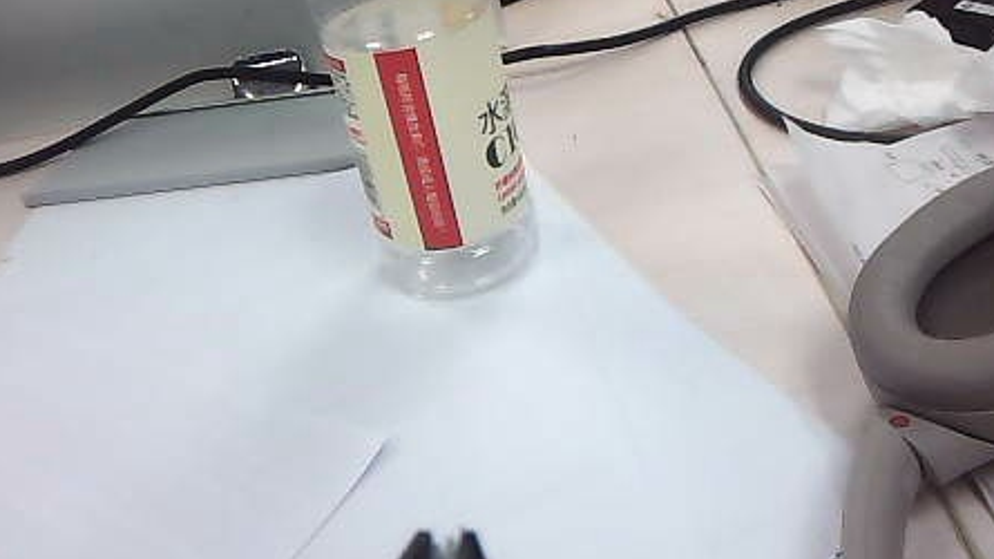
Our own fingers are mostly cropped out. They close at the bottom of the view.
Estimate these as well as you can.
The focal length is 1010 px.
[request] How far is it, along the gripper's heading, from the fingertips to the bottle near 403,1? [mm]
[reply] 256
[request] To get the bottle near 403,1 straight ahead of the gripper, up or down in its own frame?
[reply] down
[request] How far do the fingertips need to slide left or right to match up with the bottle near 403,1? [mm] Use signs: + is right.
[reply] -42
